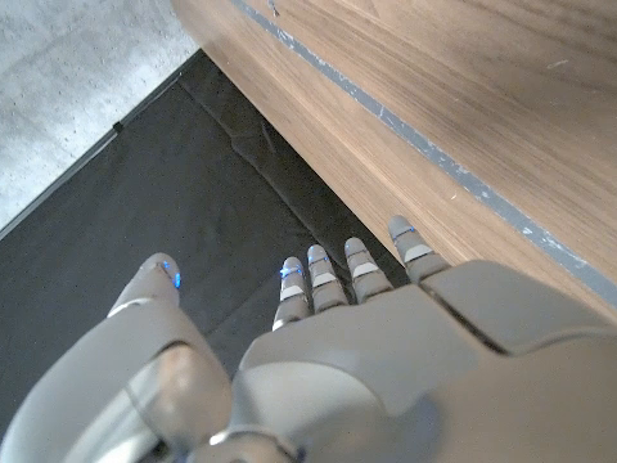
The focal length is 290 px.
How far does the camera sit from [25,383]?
1.751 ft

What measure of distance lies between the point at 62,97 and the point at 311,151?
0.757 metres

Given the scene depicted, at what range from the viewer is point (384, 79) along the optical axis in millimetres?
253

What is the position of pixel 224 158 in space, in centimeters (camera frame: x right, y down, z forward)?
(-19.7, -15.4, 65.2)

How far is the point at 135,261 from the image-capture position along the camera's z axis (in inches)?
23.16

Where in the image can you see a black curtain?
[139,220]

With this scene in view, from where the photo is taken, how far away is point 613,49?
0.130 meters

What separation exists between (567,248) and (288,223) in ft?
1.373

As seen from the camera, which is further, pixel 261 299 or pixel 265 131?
pixel 265 131

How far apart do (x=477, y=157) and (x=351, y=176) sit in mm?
235

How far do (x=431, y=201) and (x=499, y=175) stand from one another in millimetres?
91

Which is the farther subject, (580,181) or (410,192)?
(410,192)

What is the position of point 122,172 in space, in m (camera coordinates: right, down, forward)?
(-0.492, -0.142, 0.724)

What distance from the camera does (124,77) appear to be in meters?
0.821

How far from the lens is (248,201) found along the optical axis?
594 mm

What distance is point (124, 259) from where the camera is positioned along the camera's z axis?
599mm

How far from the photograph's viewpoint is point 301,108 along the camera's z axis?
44.9 cm

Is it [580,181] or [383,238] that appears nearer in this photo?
[580,181]
